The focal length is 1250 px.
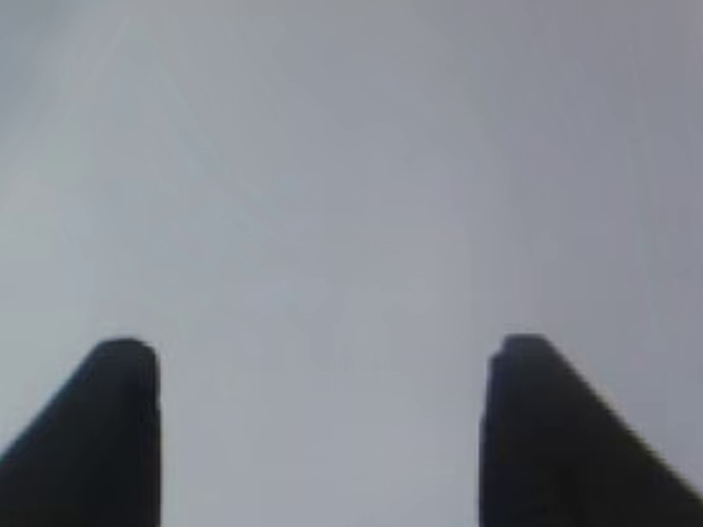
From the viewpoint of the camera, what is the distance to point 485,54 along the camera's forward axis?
25.4 cm

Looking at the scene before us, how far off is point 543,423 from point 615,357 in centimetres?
17.8

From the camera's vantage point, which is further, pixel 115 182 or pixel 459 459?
pixel 459 459

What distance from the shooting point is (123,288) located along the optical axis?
0.25 metres

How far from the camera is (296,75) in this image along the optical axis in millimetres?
246

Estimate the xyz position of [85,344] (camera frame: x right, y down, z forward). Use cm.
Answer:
(-5.3, 1.6, 25.0)

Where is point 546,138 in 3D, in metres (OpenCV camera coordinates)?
(0.040, -0.026, 0.261)

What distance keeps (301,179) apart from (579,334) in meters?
0.07

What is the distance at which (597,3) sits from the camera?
25.6 centimetres

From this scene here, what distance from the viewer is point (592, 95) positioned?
0.26 metres

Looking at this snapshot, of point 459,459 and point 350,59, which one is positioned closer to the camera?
point 350,59

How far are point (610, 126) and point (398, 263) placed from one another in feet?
0.17

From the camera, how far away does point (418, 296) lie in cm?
26.3

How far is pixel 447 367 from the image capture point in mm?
268

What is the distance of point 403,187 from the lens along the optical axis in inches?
10.09

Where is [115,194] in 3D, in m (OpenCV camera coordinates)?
(-0.046, -0.013, 0.244)

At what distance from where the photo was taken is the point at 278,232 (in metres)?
0.25

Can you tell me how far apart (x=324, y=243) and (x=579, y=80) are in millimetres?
63

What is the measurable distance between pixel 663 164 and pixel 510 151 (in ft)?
0.11

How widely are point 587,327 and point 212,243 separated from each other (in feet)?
0.27
